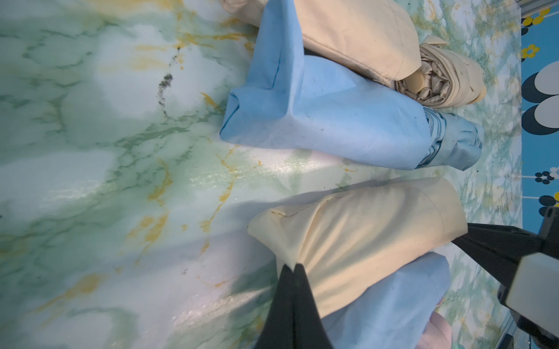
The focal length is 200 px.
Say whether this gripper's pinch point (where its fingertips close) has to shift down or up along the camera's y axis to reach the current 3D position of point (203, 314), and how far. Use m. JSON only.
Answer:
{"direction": "down", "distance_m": 0.031}

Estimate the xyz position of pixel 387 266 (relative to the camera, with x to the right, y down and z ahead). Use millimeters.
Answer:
(68, 65, 134)

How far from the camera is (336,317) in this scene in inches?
5.02

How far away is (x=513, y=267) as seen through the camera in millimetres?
163

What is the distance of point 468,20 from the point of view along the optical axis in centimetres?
31.9

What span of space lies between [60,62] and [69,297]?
94 mm

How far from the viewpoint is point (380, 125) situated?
0.123m

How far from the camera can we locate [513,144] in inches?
18.81

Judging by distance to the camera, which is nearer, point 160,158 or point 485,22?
point 160,158

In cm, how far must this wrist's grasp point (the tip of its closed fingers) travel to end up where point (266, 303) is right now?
5.7

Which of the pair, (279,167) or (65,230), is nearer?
(65,230)

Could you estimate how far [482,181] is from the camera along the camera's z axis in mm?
361

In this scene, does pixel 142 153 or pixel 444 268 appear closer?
pixel 142 153

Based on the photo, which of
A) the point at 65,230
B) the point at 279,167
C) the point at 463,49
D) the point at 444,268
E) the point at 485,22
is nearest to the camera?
the point at 65,230

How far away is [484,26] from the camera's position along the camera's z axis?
0.359 meters

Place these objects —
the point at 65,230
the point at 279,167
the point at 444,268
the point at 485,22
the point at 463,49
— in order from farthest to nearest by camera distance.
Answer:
the point at 485,22
the point at 463,49
the point at 444,268
the point at 279,167
the point at 65,230

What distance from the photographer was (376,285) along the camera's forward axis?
0.450ft

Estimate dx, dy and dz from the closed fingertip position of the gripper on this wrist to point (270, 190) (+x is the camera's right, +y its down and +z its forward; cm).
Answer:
(-1.2, -3.4, 3.9)

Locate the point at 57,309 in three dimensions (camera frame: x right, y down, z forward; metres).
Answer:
(-0.097, 0.058, 0.083)

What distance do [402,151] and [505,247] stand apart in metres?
0.131

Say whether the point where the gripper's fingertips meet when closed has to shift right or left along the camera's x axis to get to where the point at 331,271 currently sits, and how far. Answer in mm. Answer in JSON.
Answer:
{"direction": "right", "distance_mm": 25}

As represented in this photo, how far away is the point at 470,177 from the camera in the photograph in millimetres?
329

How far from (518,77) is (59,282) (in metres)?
0.840

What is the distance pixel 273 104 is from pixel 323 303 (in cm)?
10.0

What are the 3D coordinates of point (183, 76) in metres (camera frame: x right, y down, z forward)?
(-0.056, -0.045, 0.106)

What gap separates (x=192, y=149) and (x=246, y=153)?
0.103 feet

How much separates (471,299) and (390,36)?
43.5 centimetres
